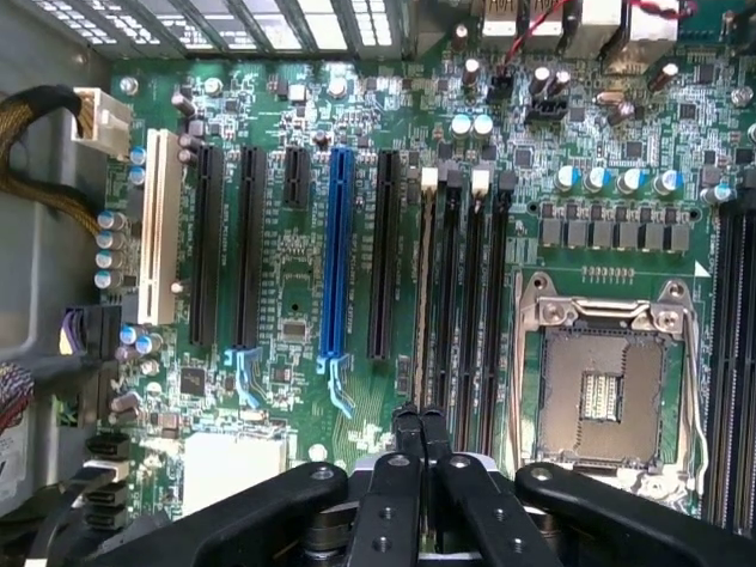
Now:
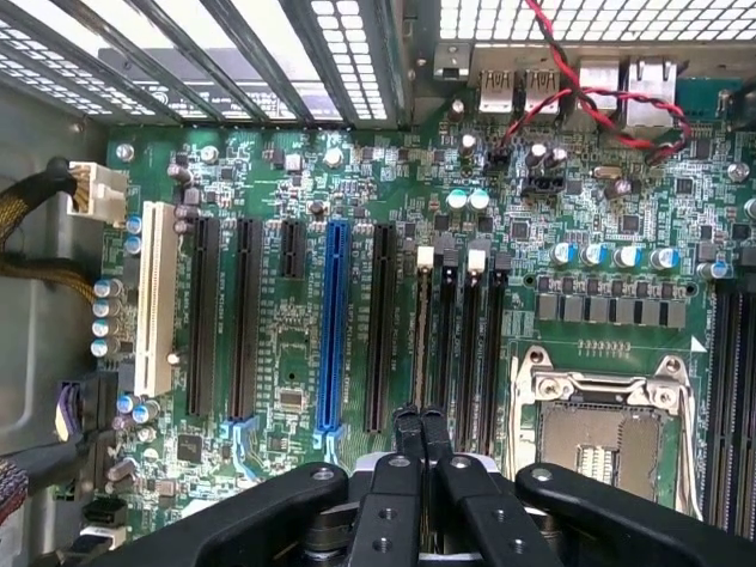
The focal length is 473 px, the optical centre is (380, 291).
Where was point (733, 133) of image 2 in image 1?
[737, 57]
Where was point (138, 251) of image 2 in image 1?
[142, 182]
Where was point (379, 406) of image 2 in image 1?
[383, 335]
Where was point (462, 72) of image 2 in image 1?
out of view
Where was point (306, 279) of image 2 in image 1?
[310, 209]
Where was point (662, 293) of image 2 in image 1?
[665, 218]
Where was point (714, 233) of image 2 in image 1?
[718, 158]
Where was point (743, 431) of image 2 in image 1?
[747, 353]
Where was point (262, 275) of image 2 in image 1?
[266, 207]
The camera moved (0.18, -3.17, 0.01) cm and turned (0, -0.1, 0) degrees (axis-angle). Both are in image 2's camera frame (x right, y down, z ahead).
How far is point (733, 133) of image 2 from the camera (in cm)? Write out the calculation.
Same point in image 1: (737, 57)
Lens distortion: small
Without the rotation = (737, 57) rotated by (0, 0.1, 0) degrees = (738, 57)
Disparity in y = 57 - 133 = -76 px
Pixels from centre = 57 - 291 = -234 px
Depth = (focal length * move down - pixels from centre * move ahead) / disparity = (473 * (-3.17) - (-234) * 0.01) / (-76) = (-1499.41 - (-2.34)) / (-76) = -1497.07 / (-76) = 19.7 cm
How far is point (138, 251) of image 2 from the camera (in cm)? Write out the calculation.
Same point in image 1: (142, 182)
Lens distortion: small
Without the rotation = (142, 182) rotated by (0, 0.1, 0) degrees = (143, 182)
Disparity in y = 182 - 251 = -69 px
Pixels from centre = 182 - 291 = -109 px
Depth = (focal length * move down - pixels from centre * move ahead) / disparity = (473 * (-3.17) - (-109) * 0.01) / (-69) = (-1499.41 - (-1.09)) / (-69) = -1498.32 / (-69) = 21.7 cm
